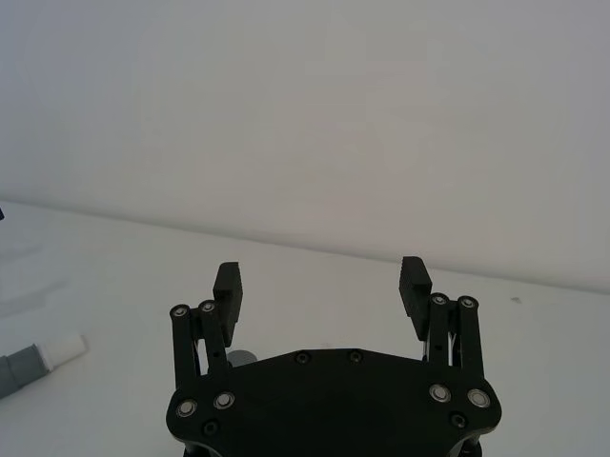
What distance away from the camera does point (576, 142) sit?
351 mm

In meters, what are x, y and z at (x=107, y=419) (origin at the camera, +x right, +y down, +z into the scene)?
(-0.145, 0.139, 0.270)

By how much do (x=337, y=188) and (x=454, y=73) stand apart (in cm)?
16.5

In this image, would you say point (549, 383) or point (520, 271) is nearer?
point (549, 383)

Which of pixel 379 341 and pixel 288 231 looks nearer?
pixel 379 341

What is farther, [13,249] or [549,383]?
[13,249]

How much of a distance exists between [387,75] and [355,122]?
5.5cm

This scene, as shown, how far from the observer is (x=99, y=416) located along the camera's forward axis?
27.2 cm

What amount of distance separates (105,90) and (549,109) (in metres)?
0.488

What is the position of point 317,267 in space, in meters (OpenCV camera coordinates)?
(0.013, 0.044, 0.425)

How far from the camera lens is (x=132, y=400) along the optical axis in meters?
0.283

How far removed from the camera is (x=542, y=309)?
38.0 centimetres

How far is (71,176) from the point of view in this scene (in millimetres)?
537

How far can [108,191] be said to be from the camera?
1.752 ft

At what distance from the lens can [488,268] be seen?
435 millimetres

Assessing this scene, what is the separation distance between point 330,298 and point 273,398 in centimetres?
28.4

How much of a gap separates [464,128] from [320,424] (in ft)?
1.134

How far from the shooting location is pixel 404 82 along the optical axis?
360mm

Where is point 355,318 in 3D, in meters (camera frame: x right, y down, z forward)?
(0.047, 0.087, 0.360)

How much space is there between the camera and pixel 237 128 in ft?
1.415

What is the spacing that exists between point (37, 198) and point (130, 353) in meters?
0.397
